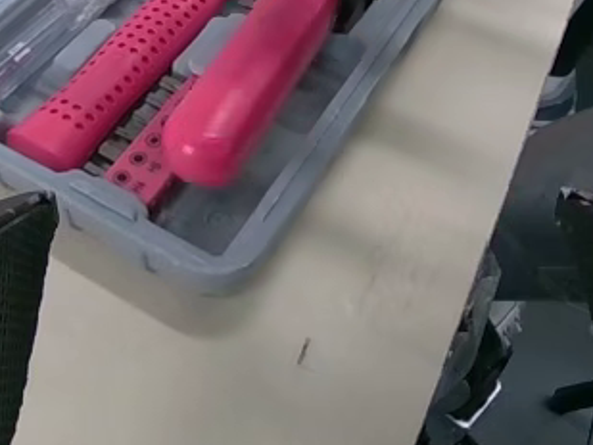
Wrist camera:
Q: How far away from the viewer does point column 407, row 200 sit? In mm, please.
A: roughly 216 mm
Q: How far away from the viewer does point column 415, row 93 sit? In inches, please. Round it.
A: roughly 9 in
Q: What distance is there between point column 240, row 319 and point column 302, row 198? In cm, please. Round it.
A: roughly 4 cm
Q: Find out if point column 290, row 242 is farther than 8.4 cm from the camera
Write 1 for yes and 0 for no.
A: 1
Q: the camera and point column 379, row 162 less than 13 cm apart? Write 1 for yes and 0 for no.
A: 0
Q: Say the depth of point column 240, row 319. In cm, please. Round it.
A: roughly 19 cm
